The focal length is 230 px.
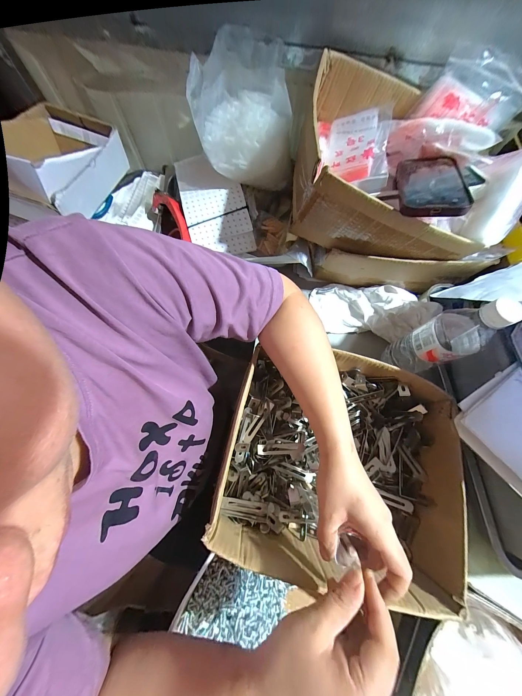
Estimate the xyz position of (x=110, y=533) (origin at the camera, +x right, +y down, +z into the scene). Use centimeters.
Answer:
(-14.8, 18.2, 22.3)

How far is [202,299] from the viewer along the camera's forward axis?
0.743 ft

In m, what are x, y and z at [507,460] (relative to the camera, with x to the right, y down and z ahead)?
(0.287, 0.131, 0.265)

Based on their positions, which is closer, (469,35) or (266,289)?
(266,289)

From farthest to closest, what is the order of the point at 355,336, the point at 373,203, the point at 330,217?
the point at 355,336 > the point at 330,217 > the point at 373,203

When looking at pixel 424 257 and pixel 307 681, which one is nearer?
pixel 307 681

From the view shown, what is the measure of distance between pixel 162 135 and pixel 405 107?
500 millimetres

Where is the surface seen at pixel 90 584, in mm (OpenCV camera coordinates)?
(-157, 218, 209)

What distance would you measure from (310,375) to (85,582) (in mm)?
289

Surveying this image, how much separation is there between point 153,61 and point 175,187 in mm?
176

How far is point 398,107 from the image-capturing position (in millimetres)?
414

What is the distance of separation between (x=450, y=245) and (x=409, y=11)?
0.296 meters

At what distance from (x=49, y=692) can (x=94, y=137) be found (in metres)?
0.829

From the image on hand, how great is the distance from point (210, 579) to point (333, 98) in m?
0.834

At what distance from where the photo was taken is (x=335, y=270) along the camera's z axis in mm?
471

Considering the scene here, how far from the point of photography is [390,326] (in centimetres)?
47.5

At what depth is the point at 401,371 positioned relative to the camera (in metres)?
0.341

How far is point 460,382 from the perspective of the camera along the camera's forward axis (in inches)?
15.66

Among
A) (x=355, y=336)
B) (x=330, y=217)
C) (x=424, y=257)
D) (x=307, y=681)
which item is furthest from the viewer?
(x=355, y=336)

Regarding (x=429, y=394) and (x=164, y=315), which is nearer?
(x=164, y=315)

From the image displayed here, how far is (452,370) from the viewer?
409 millimetres

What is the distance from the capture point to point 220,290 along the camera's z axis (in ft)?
0.787

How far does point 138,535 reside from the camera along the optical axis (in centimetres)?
25.0
